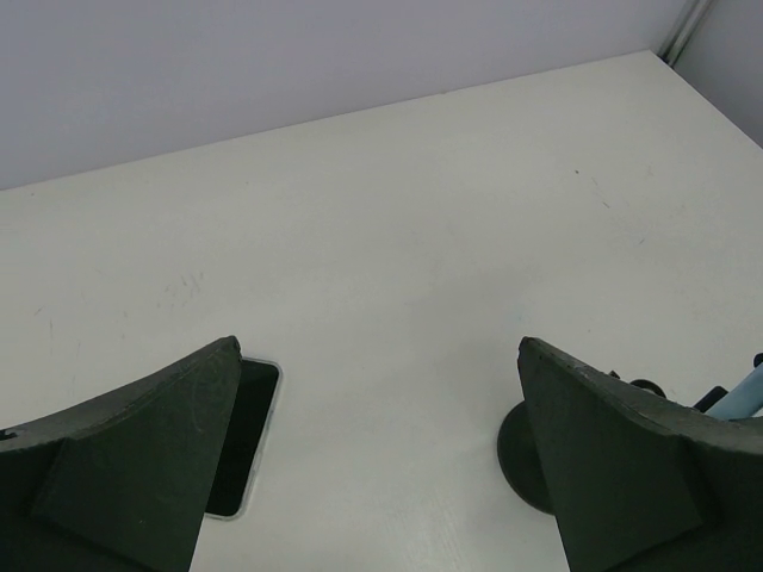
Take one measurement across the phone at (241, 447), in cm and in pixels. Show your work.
Physical size ~ 14.8 cm
Endpoints: (224, 518), (263, 361)
Apparent size = sqrt((263 - 224)**2 + (518 - 361)**2) = 162 px
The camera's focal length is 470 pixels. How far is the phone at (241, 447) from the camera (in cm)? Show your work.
Distance from the camera = focal length * physical size / apparent size = 470 * 14.8 / 162 = 42.9 cm
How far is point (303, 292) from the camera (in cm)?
53.7
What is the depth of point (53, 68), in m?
0.514
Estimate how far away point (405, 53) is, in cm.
65.4
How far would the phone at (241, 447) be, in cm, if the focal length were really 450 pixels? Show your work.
Distance from the camera = focal length * physical size / apparent size = 450 * 14.8 / 162 = 41.1 cm
